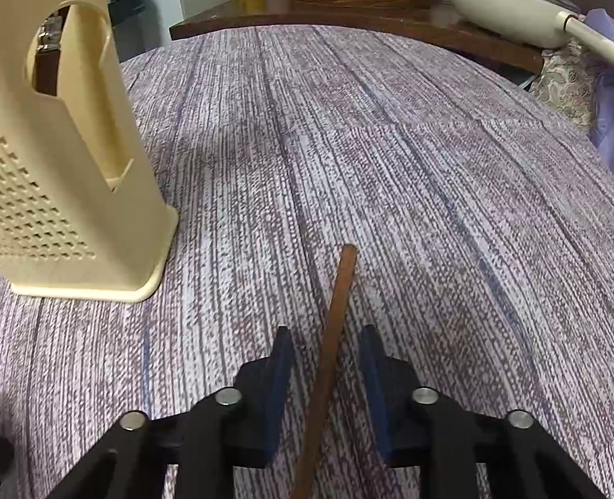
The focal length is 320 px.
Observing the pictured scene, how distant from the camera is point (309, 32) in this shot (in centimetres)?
38.2

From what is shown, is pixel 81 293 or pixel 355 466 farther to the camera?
pixel 81 293

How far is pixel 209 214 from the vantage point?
0.18 m

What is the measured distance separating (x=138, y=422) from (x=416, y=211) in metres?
0.16

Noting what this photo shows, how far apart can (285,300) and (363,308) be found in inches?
1.35

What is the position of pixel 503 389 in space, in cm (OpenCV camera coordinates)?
(8.1, 5.9, 10.7)

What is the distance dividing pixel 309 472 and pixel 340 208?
12.9 cm

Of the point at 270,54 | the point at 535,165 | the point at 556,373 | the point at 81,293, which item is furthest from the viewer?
the point at 270,54

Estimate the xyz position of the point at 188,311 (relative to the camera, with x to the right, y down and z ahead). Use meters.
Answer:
(-0.055, 0.028, 0.140)

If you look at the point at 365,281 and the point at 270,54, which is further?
the point at 270,54

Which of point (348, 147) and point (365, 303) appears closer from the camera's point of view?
point (365, 303)

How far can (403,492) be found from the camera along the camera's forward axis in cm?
8.9

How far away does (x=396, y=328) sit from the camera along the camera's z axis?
0.13 metres

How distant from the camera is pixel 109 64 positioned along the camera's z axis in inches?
3.80

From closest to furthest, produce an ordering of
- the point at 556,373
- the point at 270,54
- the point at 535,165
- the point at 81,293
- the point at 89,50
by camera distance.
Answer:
1. the point at 89,50
2. the point at 556,373
3. the point at 81,293
4. the point at 535,165
5. the point at 270,54

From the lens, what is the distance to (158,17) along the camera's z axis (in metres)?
0.61

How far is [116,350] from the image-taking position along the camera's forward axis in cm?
12.9

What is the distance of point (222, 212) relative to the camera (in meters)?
0.18

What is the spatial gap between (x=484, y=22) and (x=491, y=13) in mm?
30

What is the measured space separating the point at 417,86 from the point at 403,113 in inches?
2.46

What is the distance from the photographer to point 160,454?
0.06 m

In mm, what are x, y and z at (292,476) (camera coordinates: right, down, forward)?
(-7, 83, 97)

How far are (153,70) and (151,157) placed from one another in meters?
0.23
